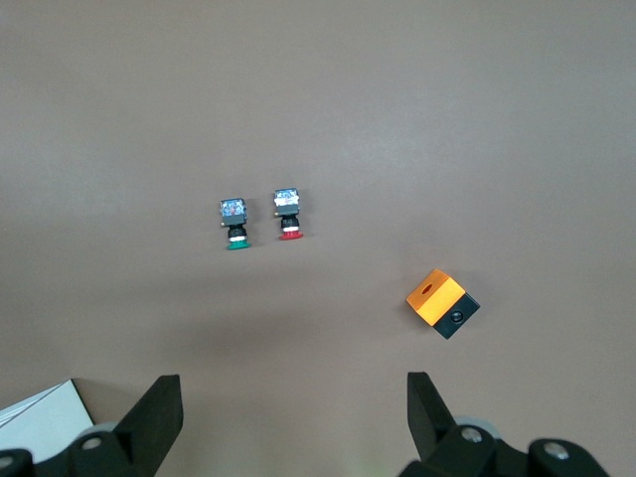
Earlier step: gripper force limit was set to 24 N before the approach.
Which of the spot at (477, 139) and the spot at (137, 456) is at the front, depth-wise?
spot at (137, 456)
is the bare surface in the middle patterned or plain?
plain, no pattern
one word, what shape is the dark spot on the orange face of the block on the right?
oval
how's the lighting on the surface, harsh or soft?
It's soft and fairly dim, with faint shadows and a mild sheen on the surface.
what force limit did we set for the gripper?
24 N
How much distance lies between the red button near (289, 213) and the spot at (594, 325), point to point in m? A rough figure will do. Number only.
0.54
